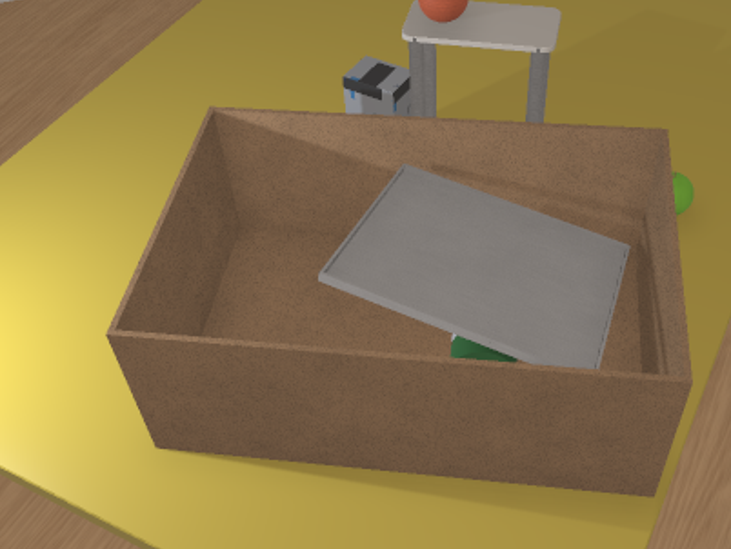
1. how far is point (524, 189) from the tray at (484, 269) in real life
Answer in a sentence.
I get 0.22 metres.
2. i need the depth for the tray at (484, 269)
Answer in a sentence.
It's 1.07 metres away.
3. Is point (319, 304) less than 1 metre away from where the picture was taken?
no
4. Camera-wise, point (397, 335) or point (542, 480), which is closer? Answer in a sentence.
The closer one is point (542, 480).
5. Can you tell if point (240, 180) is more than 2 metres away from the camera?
no
